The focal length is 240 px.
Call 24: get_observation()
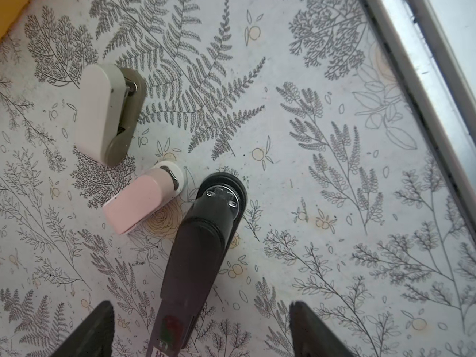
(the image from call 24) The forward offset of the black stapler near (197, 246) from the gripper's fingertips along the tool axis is 3.8 cm.
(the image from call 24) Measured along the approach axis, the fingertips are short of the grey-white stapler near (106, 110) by 9.1 cm.
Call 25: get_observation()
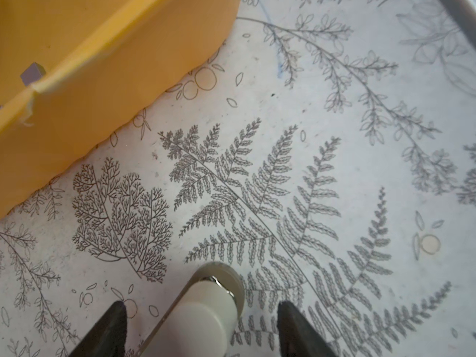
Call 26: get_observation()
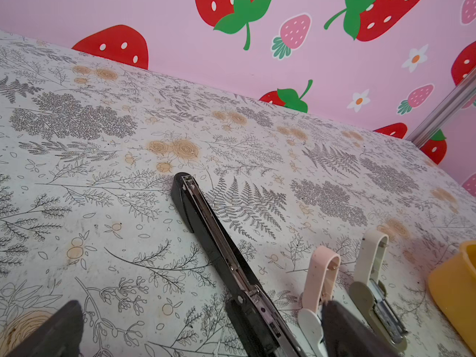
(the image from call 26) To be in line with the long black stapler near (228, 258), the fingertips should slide 2.5 cm to the right.
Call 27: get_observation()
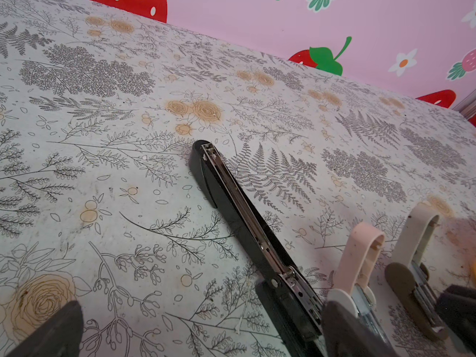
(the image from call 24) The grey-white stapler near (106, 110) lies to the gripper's left.
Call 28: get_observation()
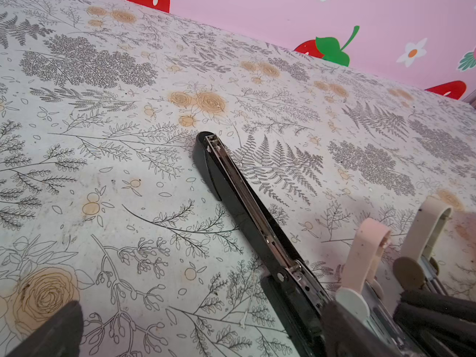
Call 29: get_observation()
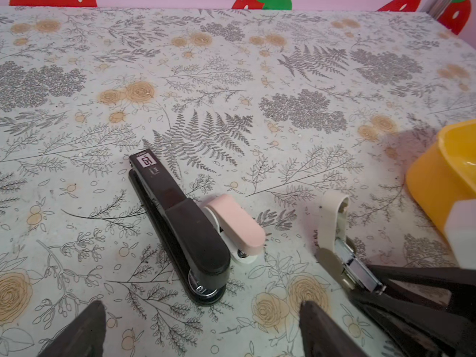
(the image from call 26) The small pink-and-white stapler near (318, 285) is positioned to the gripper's right.
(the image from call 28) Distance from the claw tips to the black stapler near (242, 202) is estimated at 12.6 cm.
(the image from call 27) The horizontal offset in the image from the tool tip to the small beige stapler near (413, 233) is 19.6 cm to the right.
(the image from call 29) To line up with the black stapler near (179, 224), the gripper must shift left.
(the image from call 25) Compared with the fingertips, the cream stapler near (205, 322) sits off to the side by 0.1 cm to the right.
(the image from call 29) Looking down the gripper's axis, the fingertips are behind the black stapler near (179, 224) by 9.3 cm.
